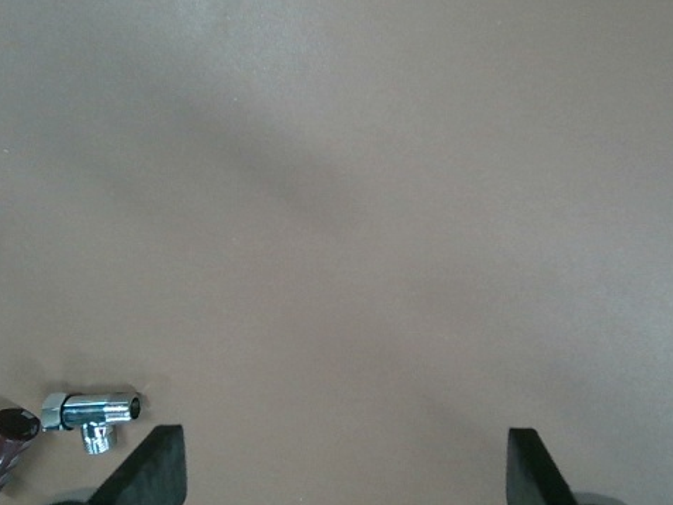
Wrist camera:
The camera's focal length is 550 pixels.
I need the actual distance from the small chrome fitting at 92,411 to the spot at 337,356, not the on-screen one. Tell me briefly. Roughly 16.3 cm.
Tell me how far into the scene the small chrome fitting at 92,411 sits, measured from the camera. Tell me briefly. Approximately 36.7 cm.
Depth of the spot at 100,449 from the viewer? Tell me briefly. About 37.3 cm from the camera.
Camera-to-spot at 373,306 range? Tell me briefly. Around 34.8 cm.
